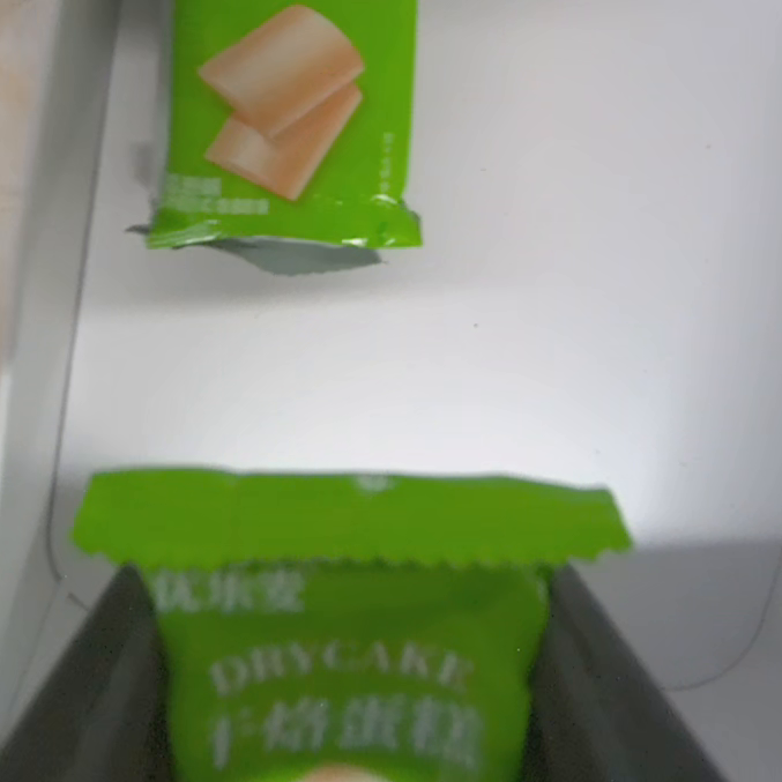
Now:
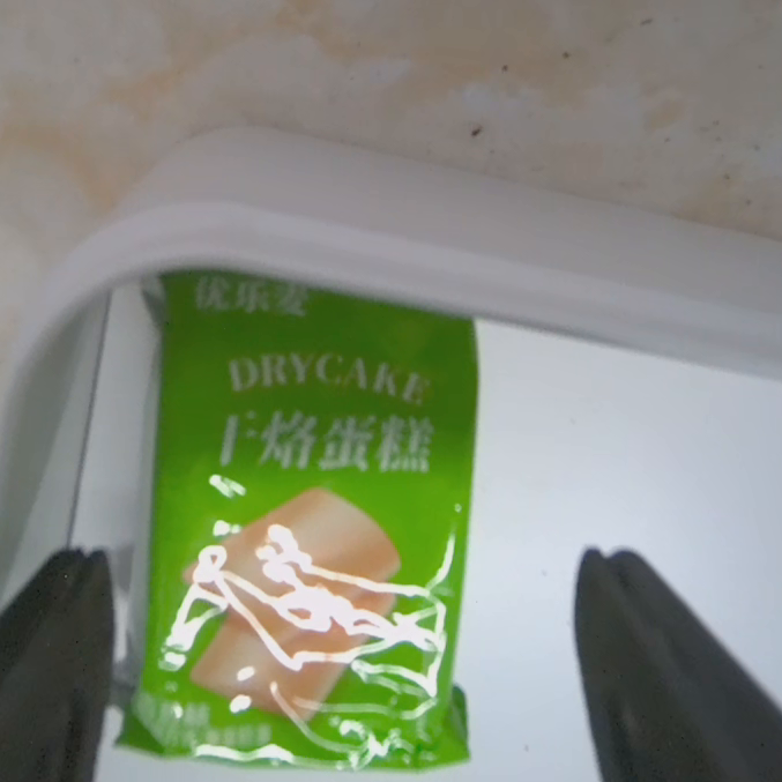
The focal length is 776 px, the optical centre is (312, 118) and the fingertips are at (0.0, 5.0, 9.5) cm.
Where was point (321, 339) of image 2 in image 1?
out of view
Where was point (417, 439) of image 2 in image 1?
out of view
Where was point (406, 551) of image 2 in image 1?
[367, 58]
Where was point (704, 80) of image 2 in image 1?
out of view
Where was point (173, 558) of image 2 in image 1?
[190, 60]
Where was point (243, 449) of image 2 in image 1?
out of view
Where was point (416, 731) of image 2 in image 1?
[379, 211]
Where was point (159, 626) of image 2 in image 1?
[179, 119]
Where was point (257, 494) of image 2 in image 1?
[251, 9]
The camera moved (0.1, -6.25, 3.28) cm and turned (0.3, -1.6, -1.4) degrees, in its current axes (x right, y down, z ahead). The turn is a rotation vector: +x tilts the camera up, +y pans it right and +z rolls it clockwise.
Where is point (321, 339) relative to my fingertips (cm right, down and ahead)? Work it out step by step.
Match in image 1: out of view, so can't triangulate
Depth ≈ 10.1 cm
Right of the camera ≈ 0.1 cm
Down from the camera ≈ 2.7 cm
From the fingertips = (right, down, depth) - fingertips = (0.1, 2.7, 10.1) - (0.0, 5.0, 9.5) = (0.1, -2.3, 0.6) cm
Between the fingers? no
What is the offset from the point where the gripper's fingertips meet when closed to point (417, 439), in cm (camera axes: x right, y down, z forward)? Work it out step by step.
Match in image 1: out of view, so can't triangulate
Depth ≈ 10.1 cm
Right of the camera ≈ 1.4 cm
Down from the camera ≈ 3.9 cm
From the fingertips = (right, down, depth) - fingertips = (1.4, 3.9, 10.1) - (0.0, 5.0, 9.5) = (1.4, -1.1, 0.6) cm
Between the fingers? maybe
